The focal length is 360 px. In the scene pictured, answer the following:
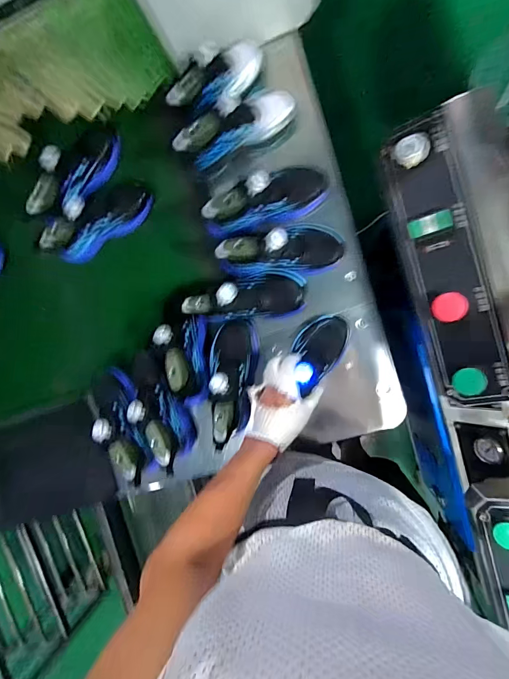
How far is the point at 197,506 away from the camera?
0.429m

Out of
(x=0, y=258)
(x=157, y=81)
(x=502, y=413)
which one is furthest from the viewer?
(x=0, y=258)

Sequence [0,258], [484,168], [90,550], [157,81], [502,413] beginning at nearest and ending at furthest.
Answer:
[484,168] < [502,413] < [157,81] < [0,258] < [90,550]

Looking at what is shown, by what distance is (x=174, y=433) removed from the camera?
2.231 ft

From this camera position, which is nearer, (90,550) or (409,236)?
(409,236)

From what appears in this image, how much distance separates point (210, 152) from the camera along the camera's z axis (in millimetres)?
639

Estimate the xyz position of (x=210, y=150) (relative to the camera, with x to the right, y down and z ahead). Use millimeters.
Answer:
(-76, -332, 638)

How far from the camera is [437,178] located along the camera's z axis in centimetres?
50.2

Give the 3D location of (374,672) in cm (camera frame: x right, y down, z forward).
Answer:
(7.3, 20.1, 21.2)

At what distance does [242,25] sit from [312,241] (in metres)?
0.430

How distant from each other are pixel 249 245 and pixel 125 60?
40.4 centimetres

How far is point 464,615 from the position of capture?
329mm

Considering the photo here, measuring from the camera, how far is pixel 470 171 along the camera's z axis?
1.589ft

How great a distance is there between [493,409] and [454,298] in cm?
28.4

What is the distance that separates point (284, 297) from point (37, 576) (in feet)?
4.559

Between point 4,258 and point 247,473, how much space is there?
0.729 metres

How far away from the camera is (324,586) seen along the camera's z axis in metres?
0.335

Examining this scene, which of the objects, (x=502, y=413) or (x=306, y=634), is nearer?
(x=306, y=634)

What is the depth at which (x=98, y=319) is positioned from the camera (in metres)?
0.825

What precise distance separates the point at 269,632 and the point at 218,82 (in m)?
0.762

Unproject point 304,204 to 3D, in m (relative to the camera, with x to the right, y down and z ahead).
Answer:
(0.090, -0.241, 0.642)

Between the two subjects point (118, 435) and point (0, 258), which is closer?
point (118, 435)

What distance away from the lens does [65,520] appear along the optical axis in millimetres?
1347
